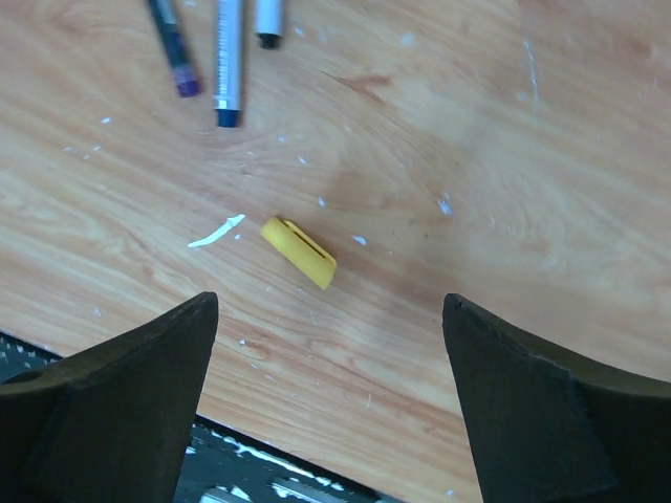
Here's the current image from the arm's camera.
Q: Depth reading at the spot at pixel (398, 294) (millimetres)? Use a full sentence.
A: The distance between the lens and the spot at pixel (398, 294) is 206 mm.
Q: Depth-wise, the spot at pixel (131, 179) or the spot at pixel (387, 453): which comes first? Use a full sentence.
A: Of the spot at pixel (131, 179) and the spot at pixel (387, 453), the lower depth value goes to the spot at pixel (131, 179).
Q: how far apart the spot at pixel (549, 95) and the spot at pixel (387, 453)
In millimetres, please. Use a full sentence.
A: The direct distance between the spot at pixel (549, 95) and the spot at pixel (387, 453) works out to 204 mm.
Q: Please tell me whether the spot at pixel (506, 196) or the spot at pixel (479, 341) is farther from the camera. Use a full sentence.
A: Seen from the camera, of the spot at pixel (506, 196) and the spot at pixel (479, 341) the further one is the spot at pixel (506, 196).
Q: For this image, determine the depth of the spot at pixel (549, 95). In millimetres, please. Use a full sentence.
A: The range from the camera to the spot at pixel (549, 95) is 174 mm.
Q: Could you tell me how far apart the spot at pixel (21, 84) and the spot at pixel (398, 294) really are (millimetres)? Use a full sentence.
A: From the spot at pixel (21, 84) to the spot at pixel (398, 294) it is 207 mm.
